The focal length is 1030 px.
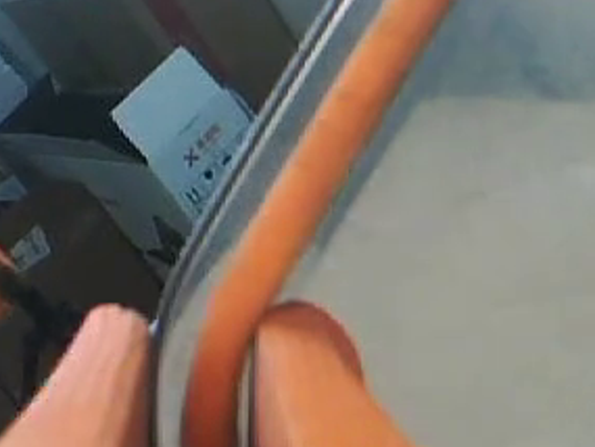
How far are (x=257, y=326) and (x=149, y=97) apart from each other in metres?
1.735

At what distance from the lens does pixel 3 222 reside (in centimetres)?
220.0

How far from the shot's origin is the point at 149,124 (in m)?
1.810

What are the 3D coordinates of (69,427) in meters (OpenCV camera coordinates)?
(-0.019, 0.017, 0.089)

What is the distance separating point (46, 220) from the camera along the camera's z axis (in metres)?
2.139

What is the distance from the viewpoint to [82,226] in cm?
213.5

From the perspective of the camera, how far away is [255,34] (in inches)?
84.96

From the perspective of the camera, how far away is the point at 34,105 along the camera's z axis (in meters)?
2.315

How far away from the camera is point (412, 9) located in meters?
0.102

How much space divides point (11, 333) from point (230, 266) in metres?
1.911

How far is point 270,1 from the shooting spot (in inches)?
85.91

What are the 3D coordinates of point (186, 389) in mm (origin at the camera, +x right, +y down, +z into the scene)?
(-11, 17, 106)

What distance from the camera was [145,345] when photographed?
0.106 metres

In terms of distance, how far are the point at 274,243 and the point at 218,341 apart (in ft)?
0.037

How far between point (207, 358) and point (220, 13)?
2.064m

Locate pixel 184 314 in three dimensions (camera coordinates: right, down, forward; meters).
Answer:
(-0.012, 0.009, 0.109)

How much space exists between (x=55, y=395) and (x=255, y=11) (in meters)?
2.118
